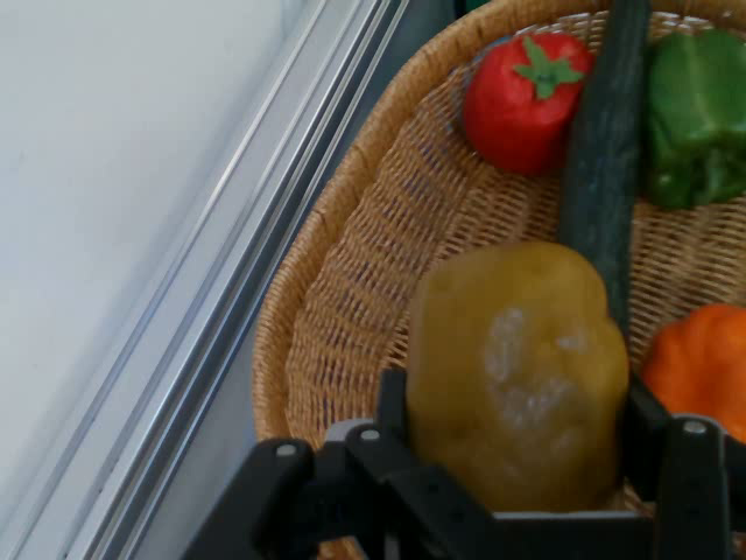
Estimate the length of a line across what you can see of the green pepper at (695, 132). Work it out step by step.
Actual size ≈ 8.6 cm
Opposite edges: (695, 36), (695, 204)
Size in the image = 204 − 36 = 168 px
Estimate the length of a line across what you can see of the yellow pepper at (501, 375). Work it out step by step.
Actual size ≈ 4.9 cm
Opposite edges: (409, 374), (627, 378)
Size in the image = √((627 − 409)² + (378 − 374)²) = 218 px
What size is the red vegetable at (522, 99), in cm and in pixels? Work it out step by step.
Actual size ≈ 7.5 cm
Opposite edges: (502, 169), (543, 34)
Size in the image = √((543 − 502)² + (169 − 34)²) = 141 px
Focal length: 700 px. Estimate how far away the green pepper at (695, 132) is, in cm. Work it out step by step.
Distance from the camera = focal length × actual size ÷ size in the image = 700 × 8.6 ÷ 168 = 35.8 cm
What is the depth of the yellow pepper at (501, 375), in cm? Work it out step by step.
Distance from the camera = focal length × actual size ÷ size in the image = 700 × 4.9 ÷ 218 = 15.7 cm
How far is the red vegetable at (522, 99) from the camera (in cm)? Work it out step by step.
Distance from the camera = focal length × actual size ÷ size in the image = 700 × 7.5 ÷ 141 = 37.2 cm
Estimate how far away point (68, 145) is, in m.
0.442
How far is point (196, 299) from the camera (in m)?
0.492
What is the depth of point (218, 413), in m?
0.499
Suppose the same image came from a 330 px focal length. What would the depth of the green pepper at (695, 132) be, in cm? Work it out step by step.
Distance from the camera = focal length × actual size ÷ size in the image = 330 × 8.6 ÷ 168 = 16.9 cm
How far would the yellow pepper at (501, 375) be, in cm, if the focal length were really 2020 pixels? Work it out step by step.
Distance from the camera = focal length × actual size ÷ size in the image = 2020 × 4.9 ÷ 218 = 45.4 cm
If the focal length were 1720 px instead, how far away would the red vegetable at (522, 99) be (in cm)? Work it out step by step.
Distance from the camera = focal length × actual size ÷ size in the image = 1720 × 7.5 ÷ 141 = 91.5 cm
